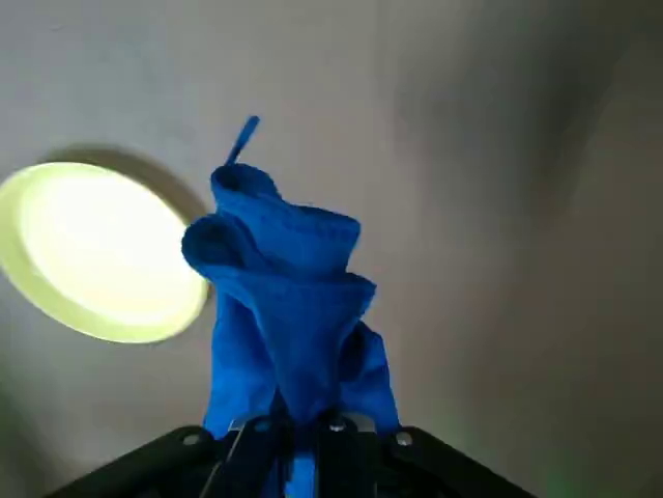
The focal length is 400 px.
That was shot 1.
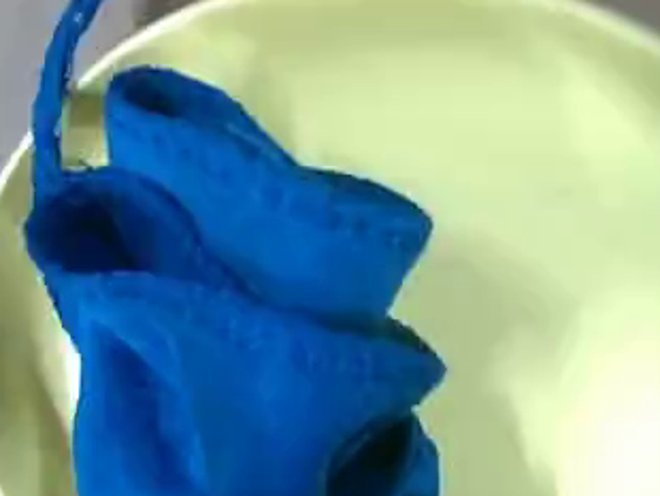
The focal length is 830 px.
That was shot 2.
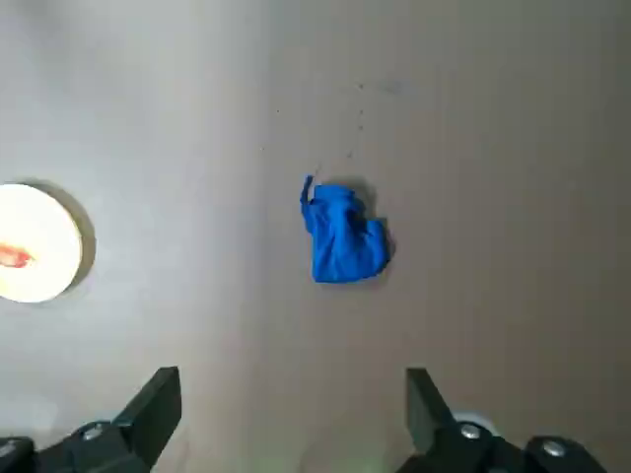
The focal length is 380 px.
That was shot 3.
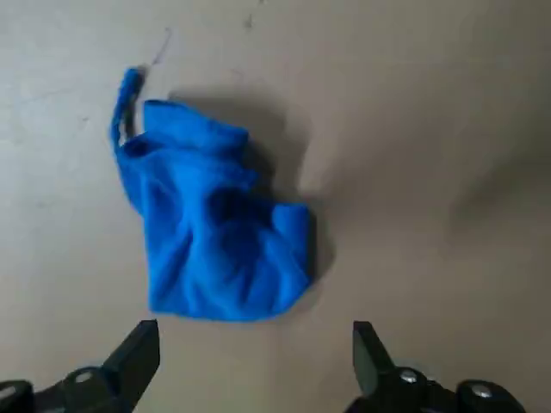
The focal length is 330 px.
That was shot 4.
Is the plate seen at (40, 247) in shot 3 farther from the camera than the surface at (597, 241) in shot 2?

Yes

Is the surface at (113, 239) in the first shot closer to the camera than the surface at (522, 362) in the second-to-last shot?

Yes

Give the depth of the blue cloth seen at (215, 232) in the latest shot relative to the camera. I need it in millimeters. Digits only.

175

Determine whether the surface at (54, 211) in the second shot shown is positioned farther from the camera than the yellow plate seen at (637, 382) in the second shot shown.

No

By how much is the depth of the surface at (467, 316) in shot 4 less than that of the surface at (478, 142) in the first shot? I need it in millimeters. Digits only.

45

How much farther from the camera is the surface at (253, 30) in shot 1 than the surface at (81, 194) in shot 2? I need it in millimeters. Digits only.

133

